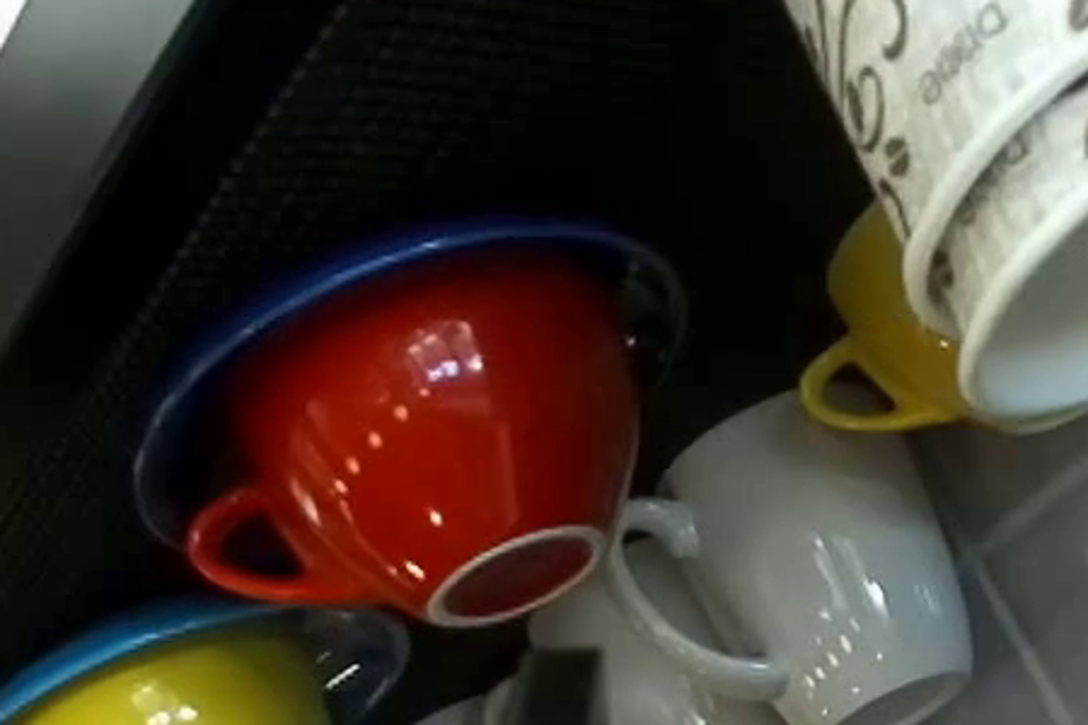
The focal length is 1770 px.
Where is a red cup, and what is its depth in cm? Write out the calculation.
Position in the image: (429, 431)
Opposite edges: (229, 402), (631, 458)
Apparent span = √((631 − 229)² + (458 − 402)²) = 406 px
True span ≈ 8.9 cm
Distance = focal length × true span ÷ apparent span = 1770 × 8.9 ÷ 406 = 38.8 cm
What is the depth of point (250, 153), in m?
0.340
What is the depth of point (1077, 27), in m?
0.223
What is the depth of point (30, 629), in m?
0.468
